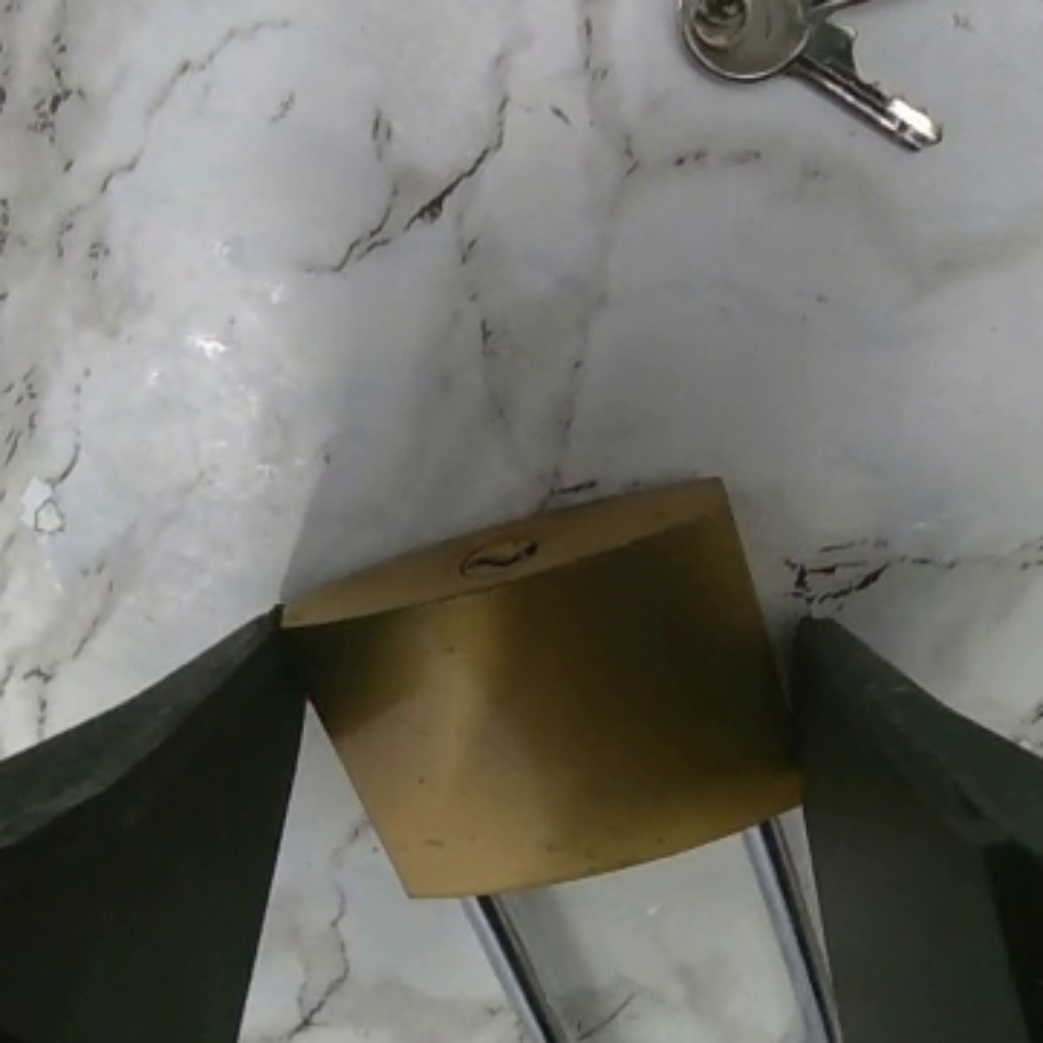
[INFO] the brass padlock @ (550, 697)_width: 5.5 centimetres
[INFO] spatial distance the brass padlock @ (550, 697) to the silver key @ (761, 4): 7.9 centimetres
[INFO] the silver key @ (761, 4) depth estimate: 11.9 centimetres
[INFO] the brass padlock @ (550, 697) camera distance: 12.9 centimetres
